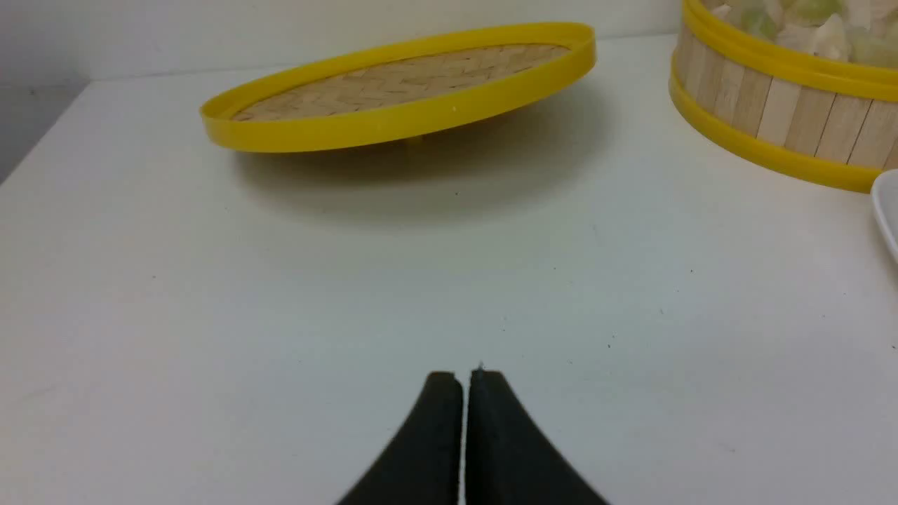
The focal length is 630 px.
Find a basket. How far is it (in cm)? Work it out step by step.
Pixel: (796, 109)
Edge pixels: (761, 165), (801, 53)
Size in pixels = √((801 − 761)² + (165 − 53)²) = 119 px
Actual size ≈ 7.3 cm
Distance from the camera = focal length × actual size / size in pixels = 630 × 7.3 / 119 = 38.6 cm
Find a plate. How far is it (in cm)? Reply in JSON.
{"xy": [419, 86], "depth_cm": 48.3}
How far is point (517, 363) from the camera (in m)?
0.292
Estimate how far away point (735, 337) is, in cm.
29.9
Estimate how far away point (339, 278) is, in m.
0.343
